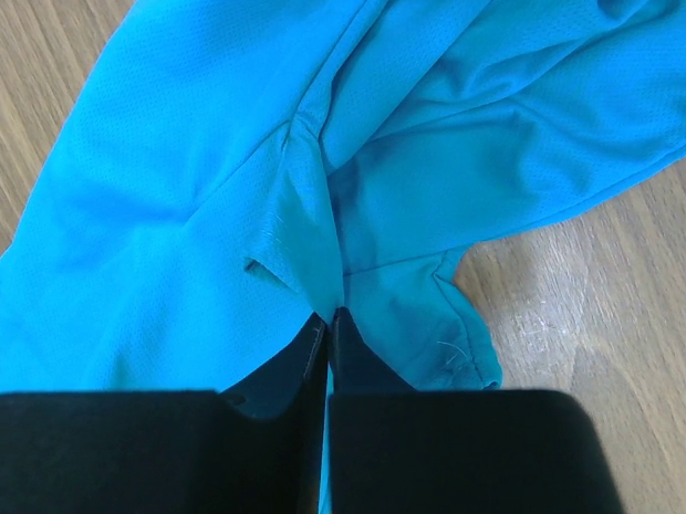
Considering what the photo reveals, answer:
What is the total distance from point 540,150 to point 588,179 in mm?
19

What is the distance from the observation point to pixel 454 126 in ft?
0.508

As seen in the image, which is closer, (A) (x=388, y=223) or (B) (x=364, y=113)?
(B) (x=364, y=113)

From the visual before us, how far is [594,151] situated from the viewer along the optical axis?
14.6cm

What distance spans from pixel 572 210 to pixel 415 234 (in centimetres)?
5.6

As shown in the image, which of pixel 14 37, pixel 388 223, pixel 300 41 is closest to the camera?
pixel 300 41

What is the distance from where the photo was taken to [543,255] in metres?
0.164

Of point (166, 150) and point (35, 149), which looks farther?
point (35, 149)

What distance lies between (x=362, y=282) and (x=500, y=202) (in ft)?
0.190

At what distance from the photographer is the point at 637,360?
16.4 cm

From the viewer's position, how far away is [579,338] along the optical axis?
0.546 ft

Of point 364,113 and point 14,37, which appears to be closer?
point 364,113

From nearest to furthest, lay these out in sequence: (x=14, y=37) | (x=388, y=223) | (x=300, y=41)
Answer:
(x=300, y=41)
(x=388, y=223)
(x=14, y=37)

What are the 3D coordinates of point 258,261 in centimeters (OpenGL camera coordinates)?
(-2.9, -0.2, -15.2)

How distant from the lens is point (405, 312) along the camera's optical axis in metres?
0.165

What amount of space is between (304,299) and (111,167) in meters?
0.089

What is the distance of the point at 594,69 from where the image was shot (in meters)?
0.145

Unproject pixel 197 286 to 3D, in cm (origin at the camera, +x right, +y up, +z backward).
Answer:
(-5.4, -1.1, -16.3)

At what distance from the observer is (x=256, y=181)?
14.8cm

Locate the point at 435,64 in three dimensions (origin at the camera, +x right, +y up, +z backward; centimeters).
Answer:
(2.9, 6.1, -13.8)

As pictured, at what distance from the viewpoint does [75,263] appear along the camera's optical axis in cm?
18.2

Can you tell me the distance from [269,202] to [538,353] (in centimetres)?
11.9

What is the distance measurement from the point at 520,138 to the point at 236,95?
99mm
